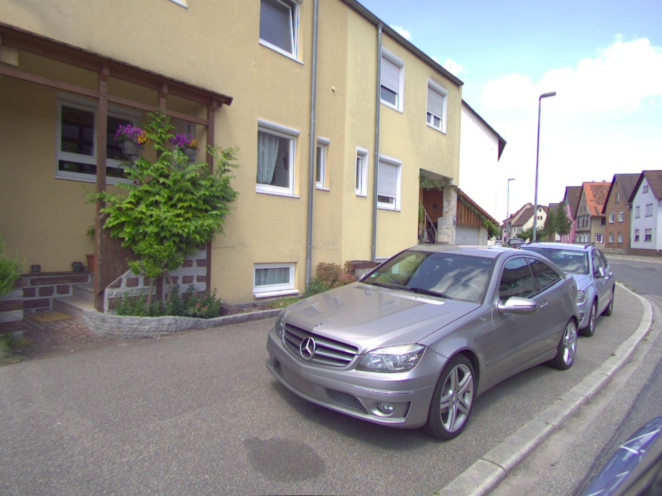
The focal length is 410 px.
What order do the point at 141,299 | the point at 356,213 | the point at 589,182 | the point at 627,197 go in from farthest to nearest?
the point at 589,182
the point at 627,197
the point at 356,213
the point at 141,299

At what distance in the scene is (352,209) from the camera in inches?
400

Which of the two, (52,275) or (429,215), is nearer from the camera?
(52,275)

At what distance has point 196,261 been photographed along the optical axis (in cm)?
655

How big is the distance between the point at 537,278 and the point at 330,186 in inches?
222

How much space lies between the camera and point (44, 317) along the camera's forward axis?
5.47 metres

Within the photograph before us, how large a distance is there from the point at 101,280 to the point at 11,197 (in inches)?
81.2

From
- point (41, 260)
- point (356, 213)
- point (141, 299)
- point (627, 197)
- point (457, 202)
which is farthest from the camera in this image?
point (627, 197)

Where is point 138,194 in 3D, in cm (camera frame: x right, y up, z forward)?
(-273, 73, 565)

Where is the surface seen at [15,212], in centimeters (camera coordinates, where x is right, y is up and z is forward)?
(-475, 51, 587)

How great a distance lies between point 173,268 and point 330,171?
4.79 metres

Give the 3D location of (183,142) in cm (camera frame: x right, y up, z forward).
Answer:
(-231, 159, 625)

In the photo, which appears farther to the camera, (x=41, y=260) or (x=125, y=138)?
(x=41, y=260)

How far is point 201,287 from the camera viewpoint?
6.61m

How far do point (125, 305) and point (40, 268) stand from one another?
76.2 inches

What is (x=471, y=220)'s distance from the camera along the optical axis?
17245 mm

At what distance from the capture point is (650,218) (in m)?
49.7

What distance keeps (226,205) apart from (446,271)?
3907mm

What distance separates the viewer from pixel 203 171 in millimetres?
6741

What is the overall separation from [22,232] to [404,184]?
366 inches

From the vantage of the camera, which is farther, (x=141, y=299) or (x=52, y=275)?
(x=52, y=275)

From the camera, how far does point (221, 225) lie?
7.13 m

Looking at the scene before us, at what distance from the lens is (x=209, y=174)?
21.8 feet
